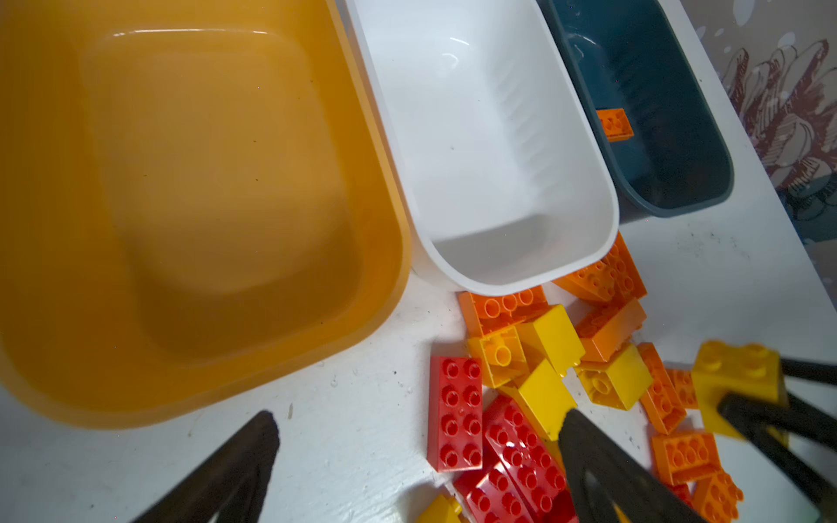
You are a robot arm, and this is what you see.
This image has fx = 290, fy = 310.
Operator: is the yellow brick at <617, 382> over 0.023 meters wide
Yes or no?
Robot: Yes
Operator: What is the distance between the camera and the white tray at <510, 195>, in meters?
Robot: 0.266
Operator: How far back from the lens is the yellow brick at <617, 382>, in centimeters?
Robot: 22.0
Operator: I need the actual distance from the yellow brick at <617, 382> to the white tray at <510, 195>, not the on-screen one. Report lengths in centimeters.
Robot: 16.2
